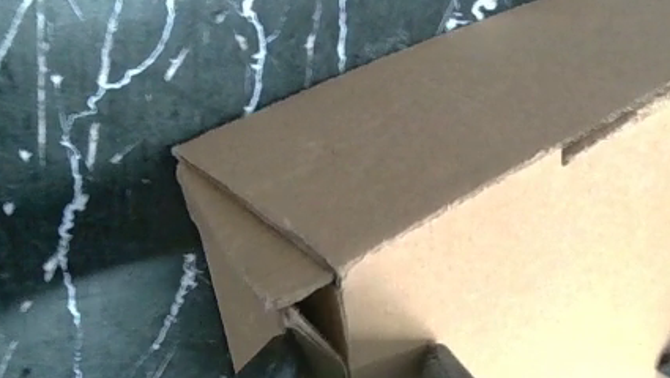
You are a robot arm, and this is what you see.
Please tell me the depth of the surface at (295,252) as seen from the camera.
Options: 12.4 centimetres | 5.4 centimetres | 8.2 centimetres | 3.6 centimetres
12.4 centimetres
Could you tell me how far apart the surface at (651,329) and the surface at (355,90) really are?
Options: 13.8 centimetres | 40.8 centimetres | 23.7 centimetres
13.8 centimetres
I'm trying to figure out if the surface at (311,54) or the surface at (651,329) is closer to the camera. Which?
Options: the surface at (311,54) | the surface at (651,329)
the surface at (311,54)
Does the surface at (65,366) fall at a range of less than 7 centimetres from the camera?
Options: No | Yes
No
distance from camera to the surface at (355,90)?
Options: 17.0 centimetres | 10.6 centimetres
17.0 centimetres
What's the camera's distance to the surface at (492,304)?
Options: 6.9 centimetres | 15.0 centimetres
15.0 centimetres
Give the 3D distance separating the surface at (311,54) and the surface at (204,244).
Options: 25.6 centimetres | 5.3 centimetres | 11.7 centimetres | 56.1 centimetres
5.3 centimetres
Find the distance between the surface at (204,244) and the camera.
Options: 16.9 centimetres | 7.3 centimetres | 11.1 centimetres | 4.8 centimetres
16.9 centimetres
